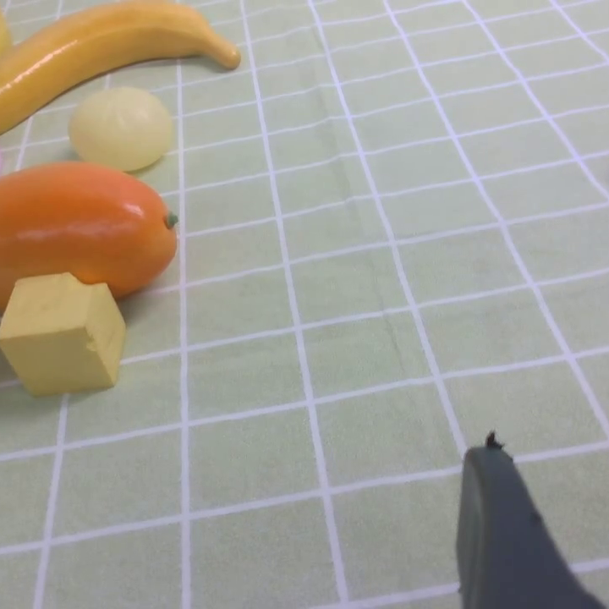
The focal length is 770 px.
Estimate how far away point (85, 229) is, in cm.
32.4
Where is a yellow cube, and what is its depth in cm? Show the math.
Position in the image: (63, 322)
Endpoints: (54, 275), (67, 393)
Span in pixels = √((67 − 54)² + (393 − 275)²) = 119 px
Real span ≈ 4.9 cm
Depth = focal length × real span / span in pixels = 770 × 4.9 / 119 = 31.7 cm
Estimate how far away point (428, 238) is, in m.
0.350
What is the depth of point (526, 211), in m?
0.351
